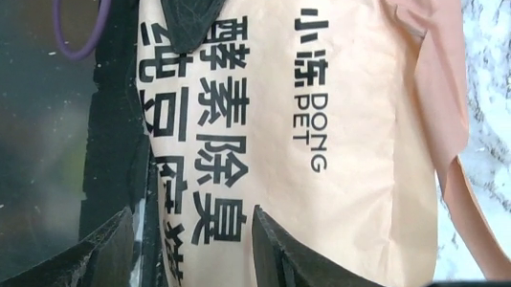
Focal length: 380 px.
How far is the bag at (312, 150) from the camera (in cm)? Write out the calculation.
True size ≈ 12.6 cm
Opposite edges: (158, 179), (467, 121)
Size in the image = √((467 − 158)² + (179 − 121)²) = 314 px
Distance = focal length × true size / size in the image = 380 × 12.6 / 314 = 15.2 cm
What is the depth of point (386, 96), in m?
0.148
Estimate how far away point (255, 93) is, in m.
0.164
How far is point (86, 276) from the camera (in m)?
0.093
